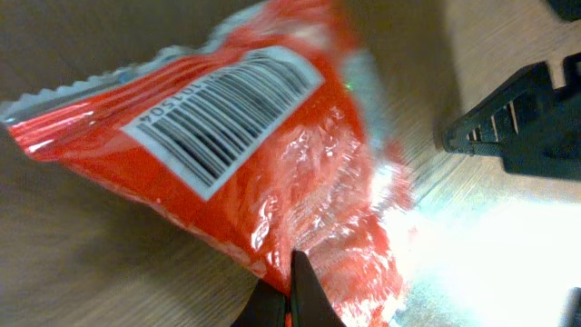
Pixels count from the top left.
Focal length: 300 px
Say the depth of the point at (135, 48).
roughly 9.4 centimeters

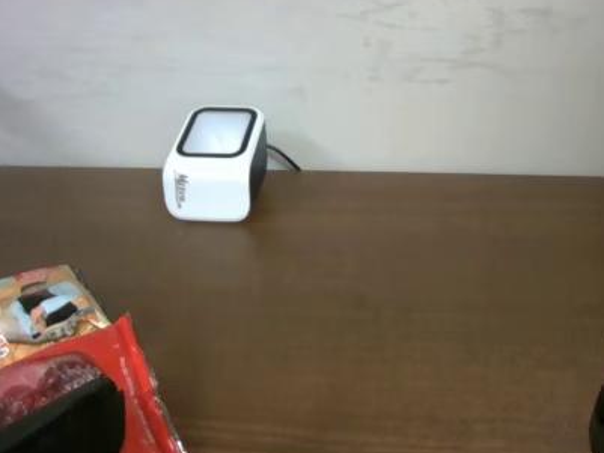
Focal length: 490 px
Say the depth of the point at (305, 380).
roughly 32.5 centimeters

